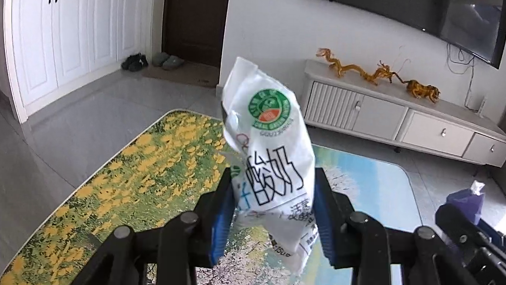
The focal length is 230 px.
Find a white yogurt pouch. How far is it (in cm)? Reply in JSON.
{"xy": [264, 126], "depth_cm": 9.2}
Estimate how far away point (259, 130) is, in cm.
9.1
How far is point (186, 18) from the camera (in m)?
2.094
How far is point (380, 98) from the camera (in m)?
1.167
